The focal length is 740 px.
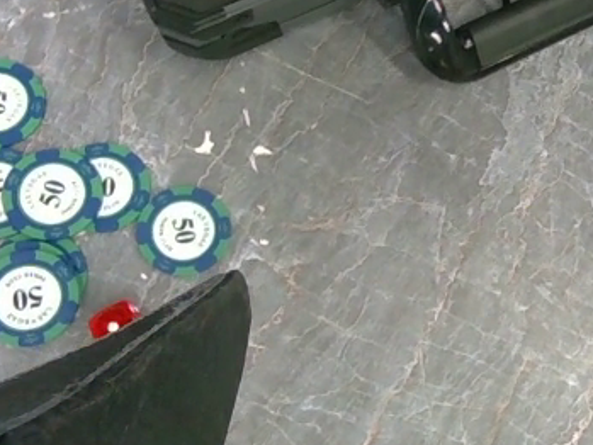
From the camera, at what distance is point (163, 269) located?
13.56 inches

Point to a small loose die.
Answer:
(111, 321)

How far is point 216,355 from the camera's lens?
0.137m

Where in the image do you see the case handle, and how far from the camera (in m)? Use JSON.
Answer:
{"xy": [549, 0], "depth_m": 0.332}

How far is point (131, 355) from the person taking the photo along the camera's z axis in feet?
0.349

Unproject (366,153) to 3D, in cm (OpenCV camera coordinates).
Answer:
(3.4, -3.3, 35.1)

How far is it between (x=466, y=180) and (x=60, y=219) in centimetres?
18.0

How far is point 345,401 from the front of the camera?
0.337 metres

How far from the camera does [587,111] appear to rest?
13.74 inches

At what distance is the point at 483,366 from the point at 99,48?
0.229 m

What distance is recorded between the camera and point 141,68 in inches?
14.15

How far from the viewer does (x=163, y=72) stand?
1.177ft

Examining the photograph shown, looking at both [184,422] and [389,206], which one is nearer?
[184,422]

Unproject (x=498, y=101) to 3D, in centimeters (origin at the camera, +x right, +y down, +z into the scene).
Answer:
(10.0, -6.0, 35.1)

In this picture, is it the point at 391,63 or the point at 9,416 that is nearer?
the point at 9,416

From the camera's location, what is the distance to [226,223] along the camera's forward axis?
0.347 meters

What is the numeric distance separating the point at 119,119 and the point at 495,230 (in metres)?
0.180

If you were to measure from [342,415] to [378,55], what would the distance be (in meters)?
0.170

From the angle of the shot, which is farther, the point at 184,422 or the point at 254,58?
the point at 254,58
